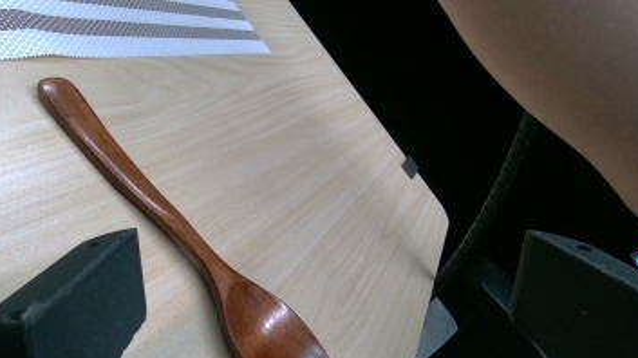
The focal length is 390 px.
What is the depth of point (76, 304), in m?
0.065
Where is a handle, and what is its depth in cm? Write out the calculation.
Position in the image: (67, 105)
Edges: (45, 80), (212, 277)
Size in pixels = sqrt((212 - 45)**2 + (277 - 80)**2) = 258 px
True size ~ 10.9 cm
Depth = focal length * true size / size in pixels = 390 * 10.9 / 258 = 16.5 cm
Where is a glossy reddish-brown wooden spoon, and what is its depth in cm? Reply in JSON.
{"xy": [277, 349], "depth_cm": 17.4}
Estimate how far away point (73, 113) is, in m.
0.167
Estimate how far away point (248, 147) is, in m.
0.257
